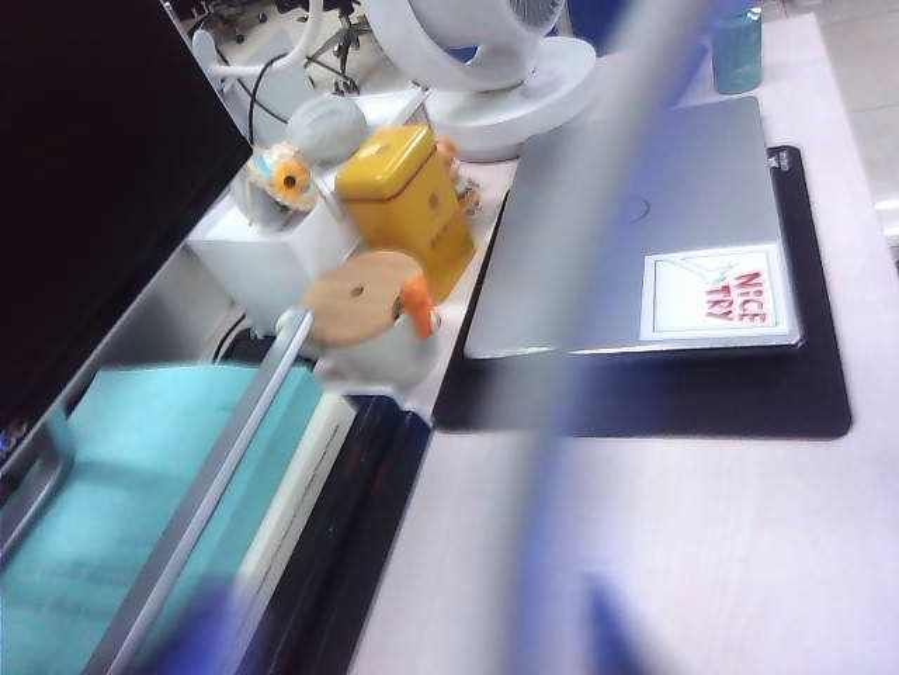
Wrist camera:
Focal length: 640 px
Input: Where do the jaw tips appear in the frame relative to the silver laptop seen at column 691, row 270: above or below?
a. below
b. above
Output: a
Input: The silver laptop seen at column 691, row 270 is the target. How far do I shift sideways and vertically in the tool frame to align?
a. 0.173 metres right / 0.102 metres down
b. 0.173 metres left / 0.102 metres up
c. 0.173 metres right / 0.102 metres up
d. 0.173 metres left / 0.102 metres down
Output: a
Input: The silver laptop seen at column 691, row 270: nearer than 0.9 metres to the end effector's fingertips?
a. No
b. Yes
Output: b
